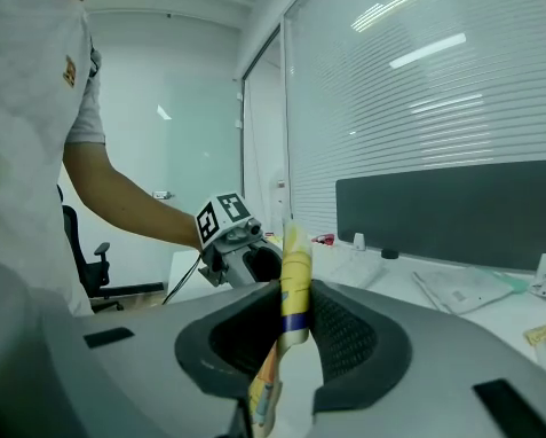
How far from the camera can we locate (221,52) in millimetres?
1573

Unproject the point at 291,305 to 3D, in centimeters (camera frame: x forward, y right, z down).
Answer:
(10.5, 1.1, 5.5)

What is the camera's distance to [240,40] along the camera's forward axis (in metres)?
1.60

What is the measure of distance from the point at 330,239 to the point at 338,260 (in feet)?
0.72

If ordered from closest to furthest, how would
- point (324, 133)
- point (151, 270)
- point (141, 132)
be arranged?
1. point (324, 133)
2. point (141, 132)
3. point (151, 270)

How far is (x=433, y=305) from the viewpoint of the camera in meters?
0.21

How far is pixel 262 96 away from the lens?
171.0 cm

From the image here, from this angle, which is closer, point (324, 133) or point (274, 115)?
point (324, 133)

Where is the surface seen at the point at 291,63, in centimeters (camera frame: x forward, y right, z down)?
(84.3, 9.3, -98.8)

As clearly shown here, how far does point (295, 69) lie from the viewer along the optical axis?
0.81m

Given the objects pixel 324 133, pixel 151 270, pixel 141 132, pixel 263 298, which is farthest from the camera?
pixel 151 270

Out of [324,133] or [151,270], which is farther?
[151,270]

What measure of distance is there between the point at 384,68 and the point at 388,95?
0.12m

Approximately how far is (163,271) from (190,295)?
170.2 cm

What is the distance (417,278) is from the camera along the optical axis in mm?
304

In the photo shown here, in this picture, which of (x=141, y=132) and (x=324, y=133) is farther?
(x=141, y=132)

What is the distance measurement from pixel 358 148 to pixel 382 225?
0.974 ft

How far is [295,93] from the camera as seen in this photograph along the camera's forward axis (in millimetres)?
840

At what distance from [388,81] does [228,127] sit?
164.0 cm

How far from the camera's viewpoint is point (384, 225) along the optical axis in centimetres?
47.6

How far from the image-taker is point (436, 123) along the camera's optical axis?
307 millimetres

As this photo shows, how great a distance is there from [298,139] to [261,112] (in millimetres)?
1215

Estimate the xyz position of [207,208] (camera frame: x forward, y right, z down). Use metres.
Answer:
(0.275, -0.106, -0.016)
